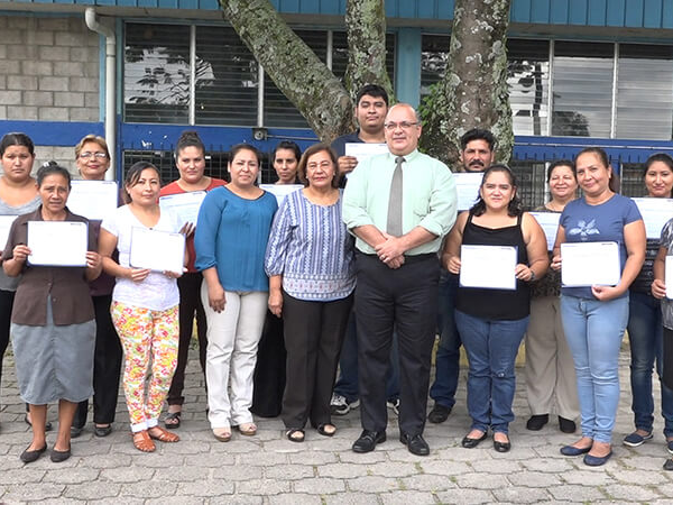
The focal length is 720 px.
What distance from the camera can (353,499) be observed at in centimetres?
364

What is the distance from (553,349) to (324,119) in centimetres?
285

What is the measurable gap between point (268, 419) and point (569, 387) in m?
2.02

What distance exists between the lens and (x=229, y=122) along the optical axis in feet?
31.6

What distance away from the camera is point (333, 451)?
4.35m

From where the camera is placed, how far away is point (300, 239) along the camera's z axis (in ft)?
14.4

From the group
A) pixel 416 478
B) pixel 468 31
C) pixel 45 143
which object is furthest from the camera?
pixel 45 143

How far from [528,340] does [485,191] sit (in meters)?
1.14

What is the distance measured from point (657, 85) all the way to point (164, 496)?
9.44 meters

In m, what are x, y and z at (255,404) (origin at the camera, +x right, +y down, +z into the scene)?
(-0.57, 1.07, 5.03)

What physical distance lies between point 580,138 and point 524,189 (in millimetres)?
1046

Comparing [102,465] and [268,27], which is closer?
[102,465]

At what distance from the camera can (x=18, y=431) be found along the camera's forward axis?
4.56m

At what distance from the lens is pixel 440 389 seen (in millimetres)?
5059

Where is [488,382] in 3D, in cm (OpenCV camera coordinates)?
(95, 81, 450)

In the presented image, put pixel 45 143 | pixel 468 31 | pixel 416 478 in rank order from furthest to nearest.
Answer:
1. pixel 45 143
2. pixel 468 31
3. pixel 416 478

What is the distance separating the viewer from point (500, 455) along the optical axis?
14.3 feet

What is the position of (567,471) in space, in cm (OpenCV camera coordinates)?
(130, 124, 409)

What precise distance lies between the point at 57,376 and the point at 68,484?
1.96 ft

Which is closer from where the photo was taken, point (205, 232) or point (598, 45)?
point (205, 232)

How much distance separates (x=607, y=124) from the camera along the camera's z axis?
33.9 ft

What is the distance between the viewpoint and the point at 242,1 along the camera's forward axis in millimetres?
6897
